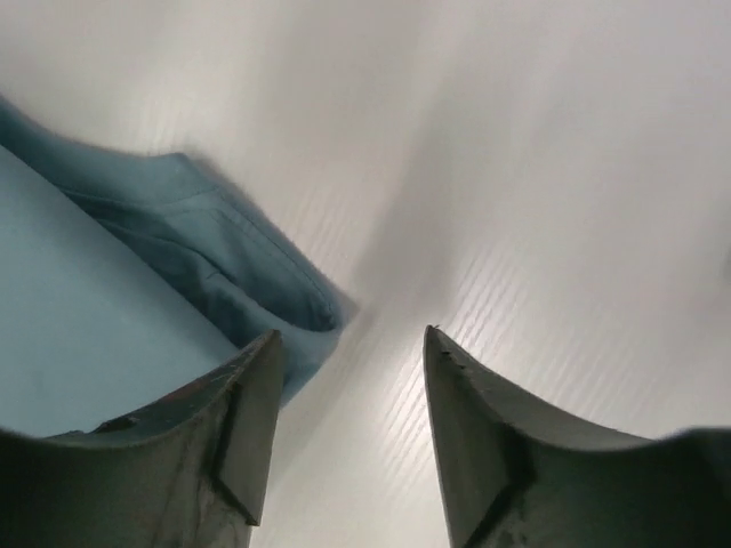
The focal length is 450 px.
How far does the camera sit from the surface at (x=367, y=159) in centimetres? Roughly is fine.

20

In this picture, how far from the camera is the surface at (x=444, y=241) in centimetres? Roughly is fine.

21

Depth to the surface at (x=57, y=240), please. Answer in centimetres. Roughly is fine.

21

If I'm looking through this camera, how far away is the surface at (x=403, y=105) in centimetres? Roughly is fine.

20

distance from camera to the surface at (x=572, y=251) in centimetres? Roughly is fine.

20

